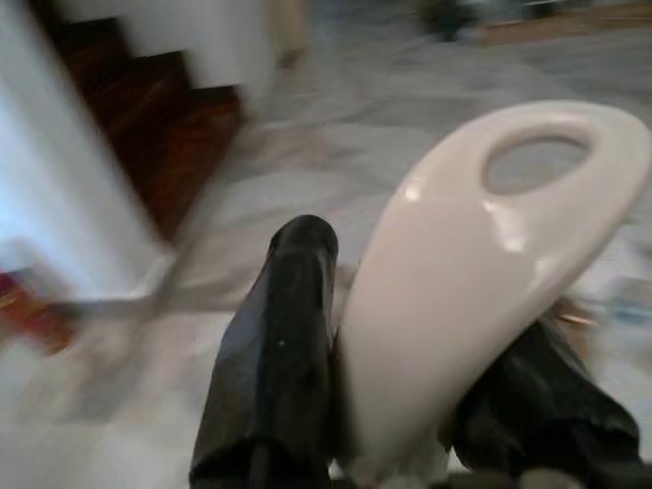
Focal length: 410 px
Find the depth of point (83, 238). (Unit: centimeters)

91.9 centimetres

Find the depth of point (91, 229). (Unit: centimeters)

90.3 centimetres

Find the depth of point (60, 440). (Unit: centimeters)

86.9 centimetres

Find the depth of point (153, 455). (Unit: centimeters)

80.8 centimetres

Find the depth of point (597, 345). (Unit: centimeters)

83.4 centimetres

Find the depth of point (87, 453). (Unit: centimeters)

83.6 centimetres

